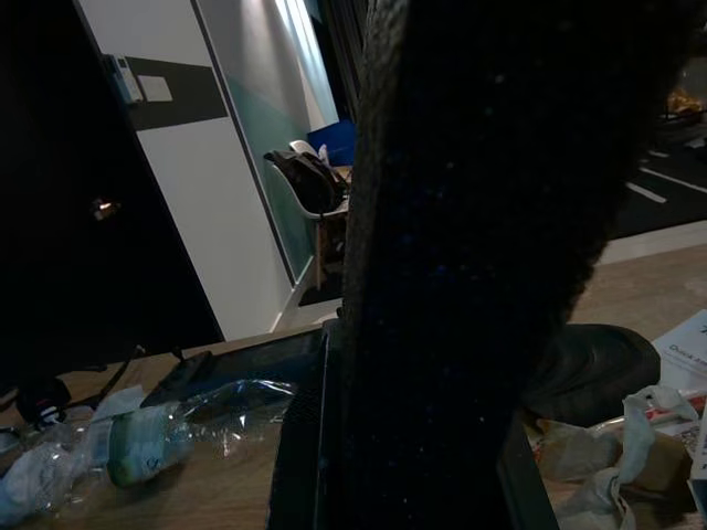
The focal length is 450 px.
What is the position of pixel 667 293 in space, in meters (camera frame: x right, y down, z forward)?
(0.253, 0.030, 0.362)

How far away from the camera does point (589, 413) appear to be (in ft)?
0.867

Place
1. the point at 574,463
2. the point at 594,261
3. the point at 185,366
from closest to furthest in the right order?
the point at 594,261 < the point at 574,463 < the point at 185,366

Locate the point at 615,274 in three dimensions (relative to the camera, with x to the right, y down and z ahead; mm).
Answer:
(243, 17, 416)

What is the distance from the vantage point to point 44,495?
318mm

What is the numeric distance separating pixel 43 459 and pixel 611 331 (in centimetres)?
42.2

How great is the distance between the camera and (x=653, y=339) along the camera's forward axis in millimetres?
314

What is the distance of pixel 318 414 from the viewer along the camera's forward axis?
69 millimetres

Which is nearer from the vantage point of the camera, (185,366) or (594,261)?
(594,261)

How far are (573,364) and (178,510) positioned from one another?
275 mm

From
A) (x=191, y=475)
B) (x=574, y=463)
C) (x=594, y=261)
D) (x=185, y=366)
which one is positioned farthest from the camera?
(x=185, y=366)

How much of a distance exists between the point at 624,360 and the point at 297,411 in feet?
0.947

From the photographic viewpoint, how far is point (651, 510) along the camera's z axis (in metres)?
0.205

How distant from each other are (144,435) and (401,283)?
31.0 cm

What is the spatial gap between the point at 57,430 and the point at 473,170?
0.433m

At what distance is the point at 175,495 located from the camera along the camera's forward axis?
306 millimetres

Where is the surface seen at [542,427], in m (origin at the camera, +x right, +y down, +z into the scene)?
(0.112, 0.102, 0.266)

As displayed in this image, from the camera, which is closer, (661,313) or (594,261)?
(594,261)

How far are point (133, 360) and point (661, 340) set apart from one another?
20.75 inches

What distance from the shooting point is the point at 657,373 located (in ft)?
0.910

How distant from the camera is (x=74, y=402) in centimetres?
45.9

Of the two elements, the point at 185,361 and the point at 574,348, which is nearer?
the point at 574,348

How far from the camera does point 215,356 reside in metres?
0.440
